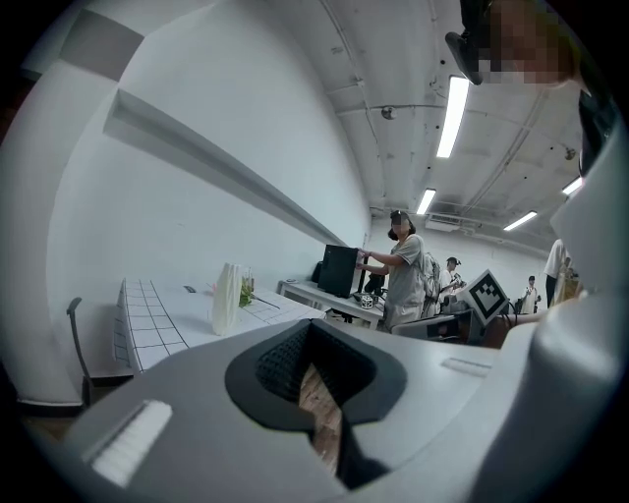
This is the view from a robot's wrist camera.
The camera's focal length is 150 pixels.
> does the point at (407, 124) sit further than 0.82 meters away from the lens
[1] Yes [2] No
[1] Yes
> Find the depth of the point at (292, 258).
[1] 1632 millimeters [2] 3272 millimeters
[1] 1632 millimeters
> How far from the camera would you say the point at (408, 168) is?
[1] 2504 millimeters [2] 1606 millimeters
[1] 2504 millimeters
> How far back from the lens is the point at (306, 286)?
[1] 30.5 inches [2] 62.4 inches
[2] 62.4 inches
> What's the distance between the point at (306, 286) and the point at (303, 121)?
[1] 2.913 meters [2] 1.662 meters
[2] 1.662 meters
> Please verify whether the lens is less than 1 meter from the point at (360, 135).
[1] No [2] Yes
[1] No
